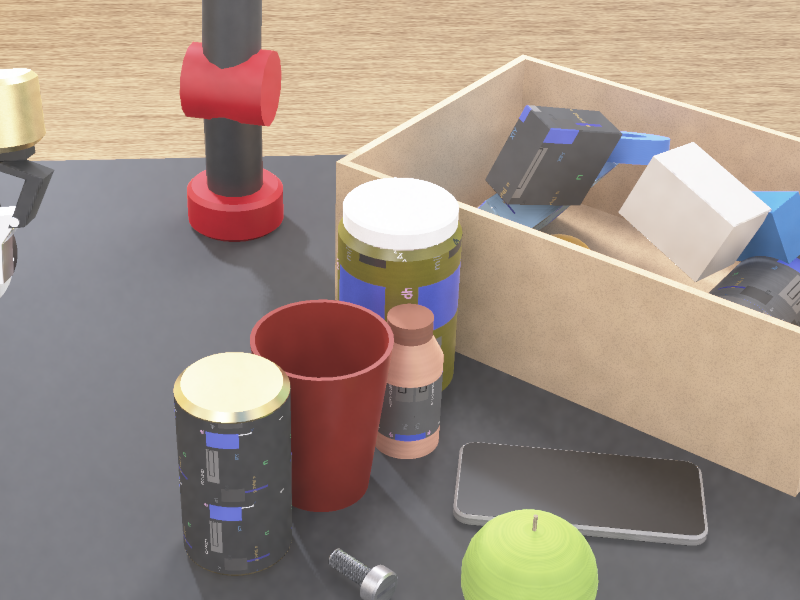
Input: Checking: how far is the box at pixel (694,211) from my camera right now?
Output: Approx. 981 millimetres.
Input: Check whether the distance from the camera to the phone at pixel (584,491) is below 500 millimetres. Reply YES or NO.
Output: NO.
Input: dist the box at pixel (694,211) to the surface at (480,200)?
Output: Approx. 290 millimetres.
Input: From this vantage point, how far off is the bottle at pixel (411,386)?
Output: Approx. 915 millimetres.
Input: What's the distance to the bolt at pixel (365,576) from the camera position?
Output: Approx. 830 millimetres.
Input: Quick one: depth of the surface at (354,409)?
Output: Approx. 851 millimetres.
